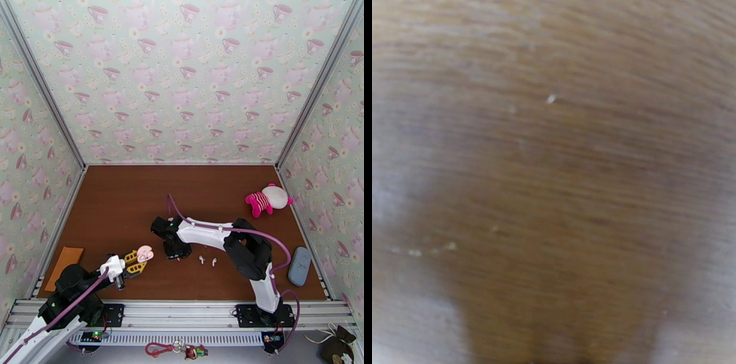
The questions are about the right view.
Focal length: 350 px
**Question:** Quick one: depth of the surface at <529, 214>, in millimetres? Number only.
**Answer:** 70

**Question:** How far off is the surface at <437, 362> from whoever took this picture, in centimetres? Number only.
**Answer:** 8.5

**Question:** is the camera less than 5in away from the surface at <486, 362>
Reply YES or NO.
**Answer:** YES.

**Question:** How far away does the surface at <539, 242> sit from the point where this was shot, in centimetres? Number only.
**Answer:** 7.2

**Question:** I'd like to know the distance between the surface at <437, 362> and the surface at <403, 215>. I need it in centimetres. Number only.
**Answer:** 4.7

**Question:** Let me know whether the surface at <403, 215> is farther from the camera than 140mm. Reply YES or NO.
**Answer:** NO.

